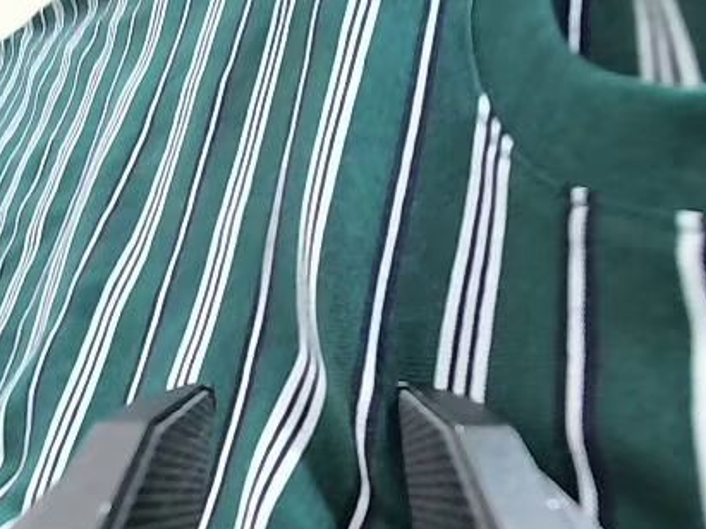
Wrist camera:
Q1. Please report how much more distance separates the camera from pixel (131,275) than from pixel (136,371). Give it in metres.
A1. about 0.025m

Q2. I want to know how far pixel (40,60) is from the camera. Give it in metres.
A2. about 0.307m

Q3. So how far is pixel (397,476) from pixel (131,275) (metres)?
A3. about 0.124m

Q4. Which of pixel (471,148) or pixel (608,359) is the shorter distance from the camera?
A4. pixel (608,359)

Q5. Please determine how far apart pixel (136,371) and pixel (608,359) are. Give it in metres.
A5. about 0.124m

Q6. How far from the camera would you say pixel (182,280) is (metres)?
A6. about 0.161m

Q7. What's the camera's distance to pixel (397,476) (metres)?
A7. about 0.092m

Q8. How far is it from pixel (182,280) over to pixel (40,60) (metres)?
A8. about 0.231m

